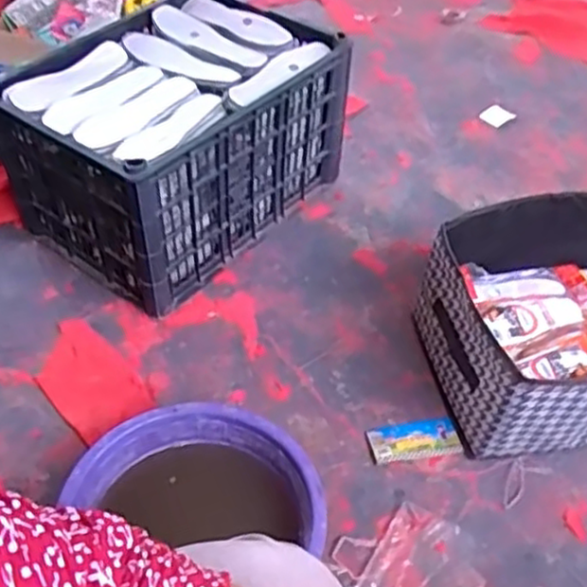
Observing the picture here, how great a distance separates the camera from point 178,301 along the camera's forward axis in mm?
1169

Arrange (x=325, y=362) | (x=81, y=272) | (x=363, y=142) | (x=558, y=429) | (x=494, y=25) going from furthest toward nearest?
(x=494, y=25) > (x=363, y=142) > (x=81, y=272) > (x=325, y=362) > (x=558, y=429)

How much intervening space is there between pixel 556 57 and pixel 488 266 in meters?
0.795

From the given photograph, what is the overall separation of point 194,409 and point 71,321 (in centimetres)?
35.8

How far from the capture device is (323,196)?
1354 mm

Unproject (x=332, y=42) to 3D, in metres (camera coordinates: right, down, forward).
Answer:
(0.063, -0.407, 1.181)

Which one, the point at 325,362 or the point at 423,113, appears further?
the point at 423,113

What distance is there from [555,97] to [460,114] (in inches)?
8.78

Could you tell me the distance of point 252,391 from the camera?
40.53 inches

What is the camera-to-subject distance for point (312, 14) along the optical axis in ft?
6.174

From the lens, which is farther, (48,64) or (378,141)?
(378,141)

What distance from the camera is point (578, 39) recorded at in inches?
68.64

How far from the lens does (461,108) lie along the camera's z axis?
5.027 ft

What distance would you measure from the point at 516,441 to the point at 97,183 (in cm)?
67.2

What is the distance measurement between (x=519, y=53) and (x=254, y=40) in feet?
2.438

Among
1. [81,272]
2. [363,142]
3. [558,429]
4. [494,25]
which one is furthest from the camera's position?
[494,25]

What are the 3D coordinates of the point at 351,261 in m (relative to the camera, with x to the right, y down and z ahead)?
(0.099, -0.054, 1.222)

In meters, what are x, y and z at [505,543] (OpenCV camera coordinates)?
(0.260, 0.308, 0.873)

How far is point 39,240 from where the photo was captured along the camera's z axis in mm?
1286

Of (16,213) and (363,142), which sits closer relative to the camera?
(16,213)

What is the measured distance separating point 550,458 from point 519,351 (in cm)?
15.1

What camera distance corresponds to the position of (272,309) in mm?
1136

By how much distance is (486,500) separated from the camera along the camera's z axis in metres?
0.917
